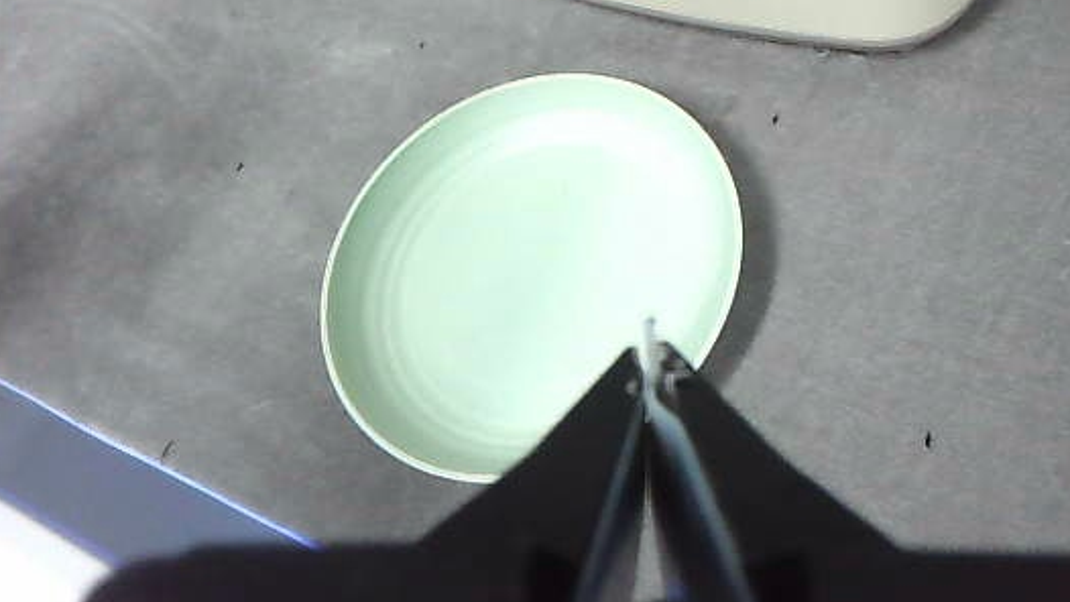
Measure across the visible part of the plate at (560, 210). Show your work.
Real size ≈ 19.8 cm
Opposite edges: (330, 371), (720, 155)
Size in the image = √((720 - 330)² + (371 - 155)²) = 446 px
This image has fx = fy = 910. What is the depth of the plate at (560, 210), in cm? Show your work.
Depth = focal length × real size / size in the image = 910 × 19.8 / 446 = 40.4 cm
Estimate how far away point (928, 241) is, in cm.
39.3
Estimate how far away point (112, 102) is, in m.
0.568
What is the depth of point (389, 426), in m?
0.394
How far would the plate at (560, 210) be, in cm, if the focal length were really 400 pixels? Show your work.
Depth = focal length × real size / size in the image = 400 × 19.8 / 446 = 17.8 cm
